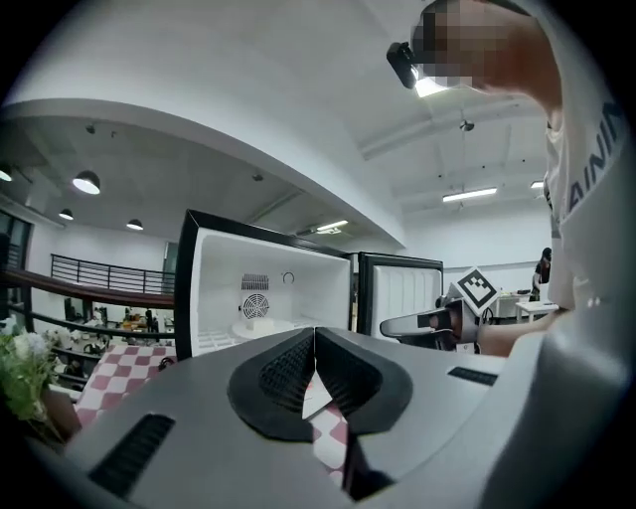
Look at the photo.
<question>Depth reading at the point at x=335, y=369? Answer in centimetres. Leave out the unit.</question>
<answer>8.0</answer>
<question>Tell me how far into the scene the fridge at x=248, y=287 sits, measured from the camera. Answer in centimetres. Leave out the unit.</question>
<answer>41.4</answer>
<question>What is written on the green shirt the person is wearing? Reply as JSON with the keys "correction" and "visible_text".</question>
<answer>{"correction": "The shirt is white, not green.", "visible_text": "AININ"}</answer>
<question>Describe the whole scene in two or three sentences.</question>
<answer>A gripper with dark jaws points toward a small open cooler box with a white inside, set in a bright room with white walls and ceiling lights. A person with a blurred face leans in from the right, near a black and white square marker. White flowers and a checkered cloth are on the left, with a railing behind them.</answer>
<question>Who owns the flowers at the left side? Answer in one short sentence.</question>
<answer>The photo doesn't show who owns the flowers.</answer>
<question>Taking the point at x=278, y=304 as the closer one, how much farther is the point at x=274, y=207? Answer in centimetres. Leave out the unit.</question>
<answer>328.3</answer>
